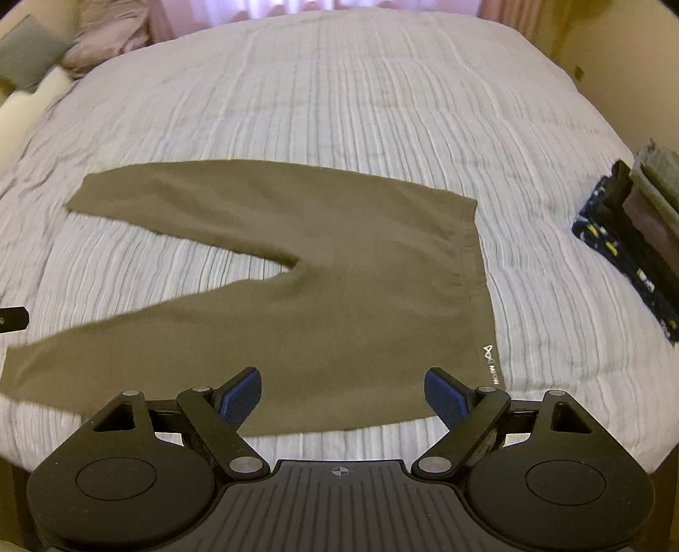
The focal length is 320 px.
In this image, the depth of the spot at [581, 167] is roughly 53.5 cm.
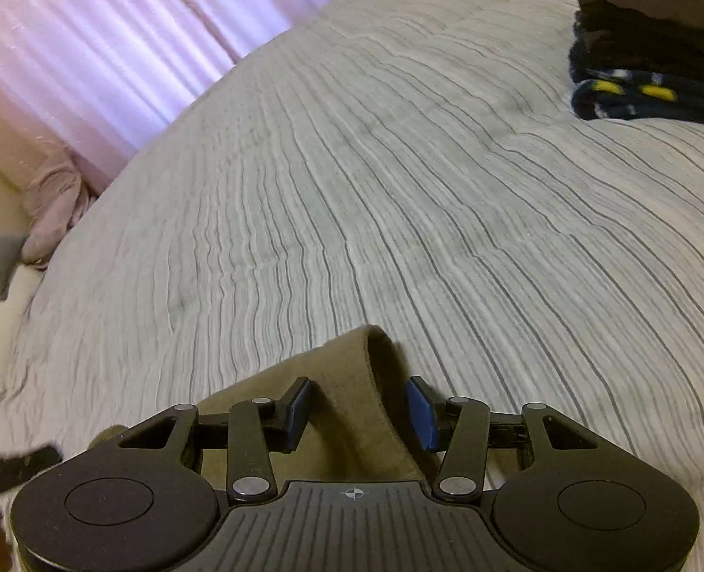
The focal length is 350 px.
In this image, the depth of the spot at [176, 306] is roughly 35.3 cm.
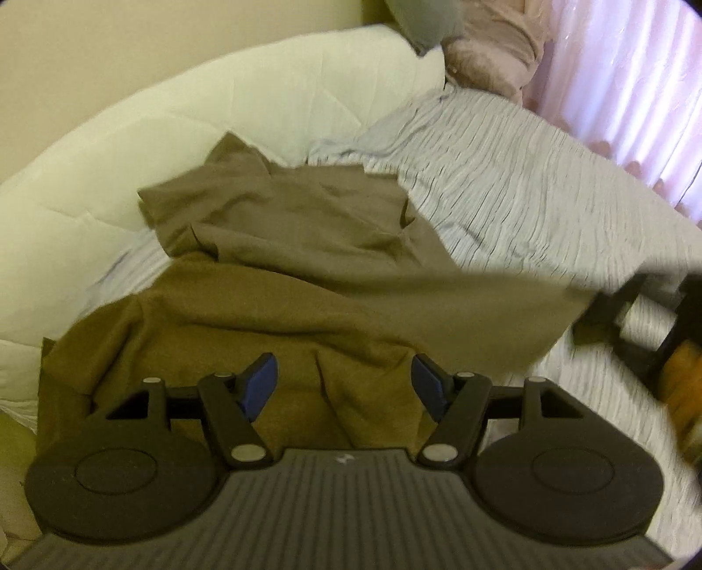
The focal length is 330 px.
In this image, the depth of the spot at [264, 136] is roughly 48.7 cm.
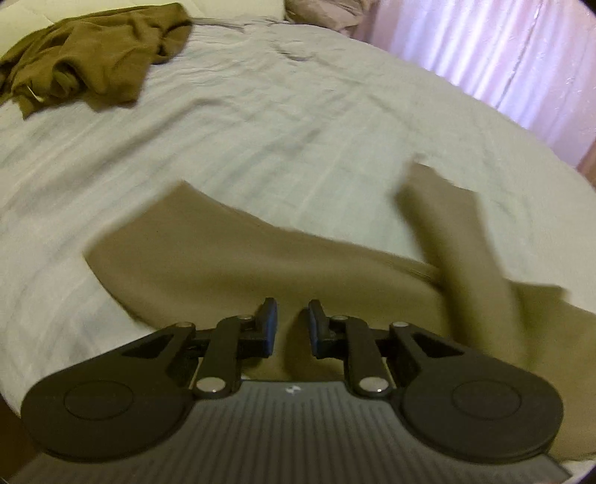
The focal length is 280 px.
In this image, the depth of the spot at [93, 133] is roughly 18.9 cm.
